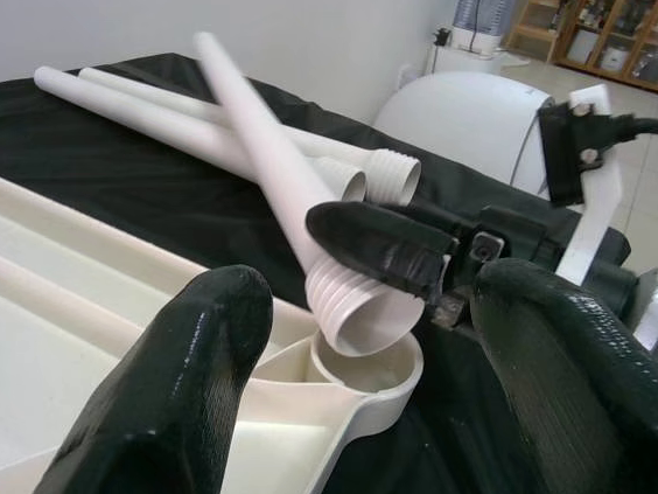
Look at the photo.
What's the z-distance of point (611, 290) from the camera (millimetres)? 177 millimeters
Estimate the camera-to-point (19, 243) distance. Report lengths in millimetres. 316 millimeters
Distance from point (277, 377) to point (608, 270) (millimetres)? 162 millimeters
